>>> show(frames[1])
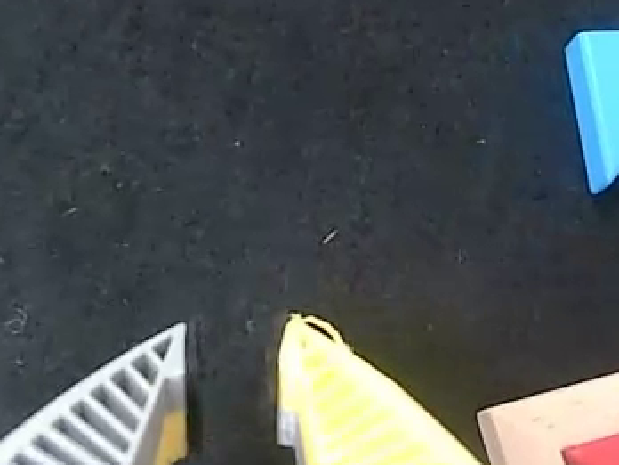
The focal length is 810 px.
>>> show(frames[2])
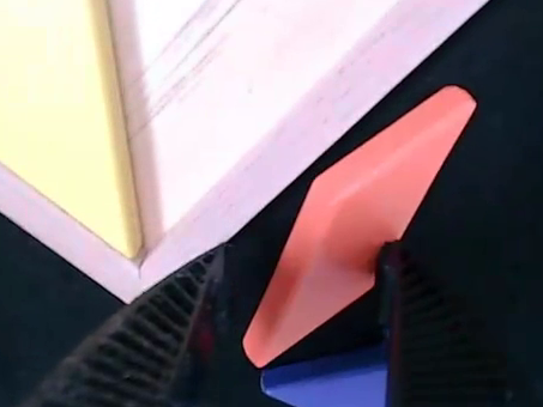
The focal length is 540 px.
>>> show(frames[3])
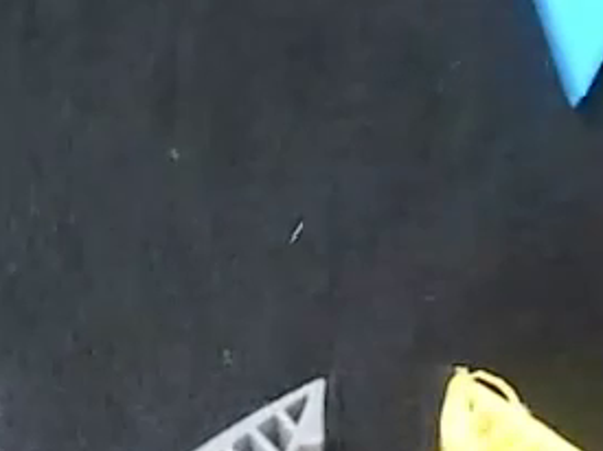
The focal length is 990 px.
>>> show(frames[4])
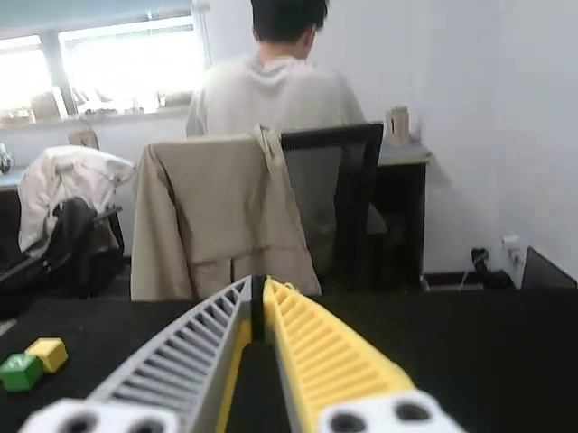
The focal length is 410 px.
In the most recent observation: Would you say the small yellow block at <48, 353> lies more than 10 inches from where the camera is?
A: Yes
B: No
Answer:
A
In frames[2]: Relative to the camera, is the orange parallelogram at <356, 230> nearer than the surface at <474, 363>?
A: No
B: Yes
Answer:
A
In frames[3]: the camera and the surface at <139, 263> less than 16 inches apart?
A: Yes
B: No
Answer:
A
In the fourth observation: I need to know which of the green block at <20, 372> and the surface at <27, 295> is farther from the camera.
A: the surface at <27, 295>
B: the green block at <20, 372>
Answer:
A
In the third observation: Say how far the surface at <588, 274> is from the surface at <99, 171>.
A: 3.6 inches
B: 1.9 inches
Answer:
A
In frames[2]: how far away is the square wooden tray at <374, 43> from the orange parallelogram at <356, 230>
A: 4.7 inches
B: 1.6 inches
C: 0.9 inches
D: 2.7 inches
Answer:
B
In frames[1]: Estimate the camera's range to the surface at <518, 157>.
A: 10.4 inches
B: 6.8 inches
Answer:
B
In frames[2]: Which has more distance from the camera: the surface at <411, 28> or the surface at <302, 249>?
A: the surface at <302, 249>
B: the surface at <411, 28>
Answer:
A
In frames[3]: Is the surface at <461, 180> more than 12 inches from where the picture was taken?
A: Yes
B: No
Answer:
B
